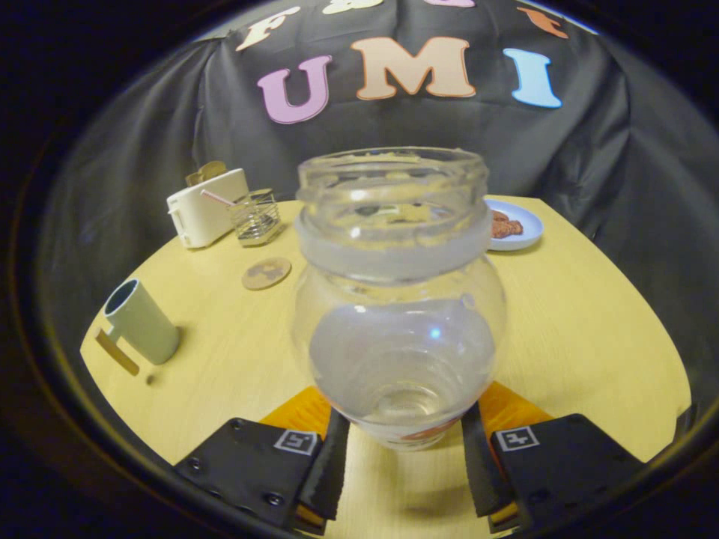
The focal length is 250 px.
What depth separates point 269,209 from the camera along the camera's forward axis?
490 millimetres

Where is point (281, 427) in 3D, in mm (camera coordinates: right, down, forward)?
(-34, 68, 73)

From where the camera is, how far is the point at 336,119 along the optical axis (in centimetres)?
65.3

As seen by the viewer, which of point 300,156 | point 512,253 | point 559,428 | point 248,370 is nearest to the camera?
point 559,428

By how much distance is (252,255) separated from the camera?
1.443ft

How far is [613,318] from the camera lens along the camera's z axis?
164 millimetres

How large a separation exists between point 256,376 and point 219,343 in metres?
0.091

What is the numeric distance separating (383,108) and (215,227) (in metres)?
0.599

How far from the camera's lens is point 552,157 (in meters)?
0.472

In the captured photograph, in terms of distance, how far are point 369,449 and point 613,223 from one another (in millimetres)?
940

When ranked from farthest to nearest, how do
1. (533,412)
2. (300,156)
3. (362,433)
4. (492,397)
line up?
1. (300,156)
2. (362,433)
3. (492,397)
4. (533,412)

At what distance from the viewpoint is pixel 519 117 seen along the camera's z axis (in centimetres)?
45.5

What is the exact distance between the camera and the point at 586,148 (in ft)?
1.311

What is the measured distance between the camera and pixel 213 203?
515 mm

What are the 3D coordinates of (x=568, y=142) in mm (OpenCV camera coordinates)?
(569, -446, 418)

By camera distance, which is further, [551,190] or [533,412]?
[551,190]

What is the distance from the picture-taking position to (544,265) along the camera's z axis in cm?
27.1

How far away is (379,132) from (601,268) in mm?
701

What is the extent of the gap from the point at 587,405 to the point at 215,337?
415mm

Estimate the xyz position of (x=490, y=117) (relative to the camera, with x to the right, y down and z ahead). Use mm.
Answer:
(335, -508, 493)

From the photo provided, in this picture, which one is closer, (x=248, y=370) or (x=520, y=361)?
(x=520, y=361)

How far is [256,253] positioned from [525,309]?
1.466 feet
